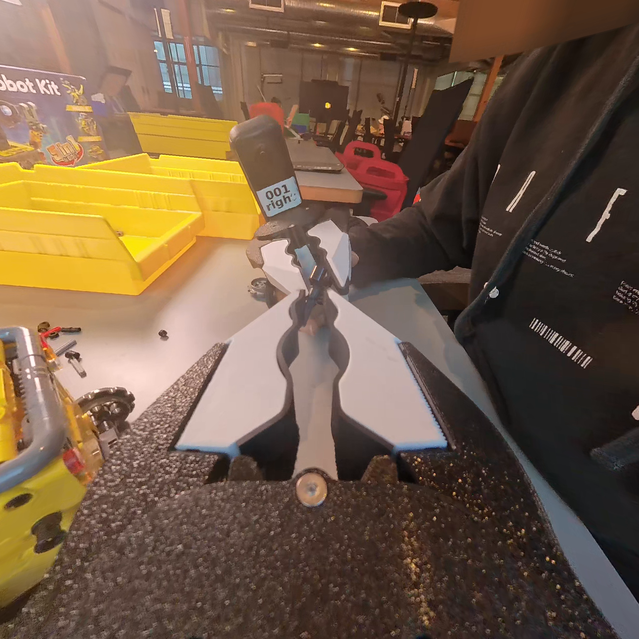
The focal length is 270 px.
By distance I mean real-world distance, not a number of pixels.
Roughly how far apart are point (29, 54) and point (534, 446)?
2.937ft

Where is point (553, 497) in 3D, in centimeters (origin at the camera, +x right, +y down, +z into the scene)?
(16.4, 12.5, 18.8)

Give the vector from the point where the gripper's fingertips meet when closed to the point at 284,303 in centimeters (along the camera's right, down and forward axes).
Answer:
(-1.6, 0.7, -3.2)

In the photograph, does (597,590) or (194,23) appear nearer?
(597,590)

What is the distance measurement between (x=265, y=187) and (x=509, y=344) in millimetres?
270

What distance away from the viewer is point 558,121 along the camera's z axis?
0.706 ft

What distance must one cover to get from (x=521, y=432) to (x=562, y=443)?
30 millimetres

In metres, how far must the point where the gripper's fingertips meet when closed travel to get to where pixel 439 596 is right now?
0.127

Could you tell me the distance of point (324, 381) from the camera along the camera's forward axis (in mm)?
254

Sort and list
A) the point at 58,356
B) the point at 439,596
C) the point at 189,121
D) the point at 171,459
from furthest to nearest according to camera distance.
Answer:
the point at 189,121 → the point at 58,356 → the point at 171,459 → the point at 439,596

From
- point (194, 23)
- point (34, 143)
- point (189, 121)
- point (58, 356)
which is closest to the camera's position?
point (58, 356)

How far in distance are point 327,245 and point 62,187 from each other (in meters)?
0.524

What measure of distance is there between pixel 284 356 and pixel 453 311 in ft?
1.572

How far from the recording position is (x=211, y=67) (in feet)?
14.367

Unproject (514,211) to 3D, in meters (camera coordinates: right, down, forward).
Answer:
(0.175, -0.097, 0.241)

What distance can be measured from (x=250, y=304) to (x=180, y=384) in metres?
0.272

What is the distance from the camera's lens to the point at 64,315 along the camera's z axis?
299 millimetres

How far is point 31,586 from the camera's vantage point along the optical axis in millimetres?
107

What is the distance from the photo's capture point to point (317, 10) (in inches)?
174.29

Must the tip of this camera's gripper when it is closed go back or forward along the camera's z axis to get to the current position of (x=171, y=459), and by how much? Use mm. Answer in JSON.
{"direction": "back", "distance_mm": 92}

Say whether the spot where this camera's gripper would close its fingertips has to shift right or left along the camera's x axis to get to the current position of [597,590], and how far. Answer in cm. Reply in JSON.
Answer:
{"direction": "right", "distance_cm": 15.6}

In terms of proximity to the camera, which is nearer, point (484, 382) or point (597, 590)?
point (597, 590)

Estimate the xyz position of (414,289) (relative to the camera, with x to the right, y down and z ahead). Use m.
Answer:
(0.145, -0.046, 0.411)

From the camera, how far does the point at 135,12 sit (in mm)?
3526

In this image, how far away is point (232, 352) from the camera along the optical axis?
9.2cm

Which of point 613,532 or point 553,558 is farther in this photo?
point 613,532

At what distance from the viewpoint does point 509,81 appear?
27.3 cm
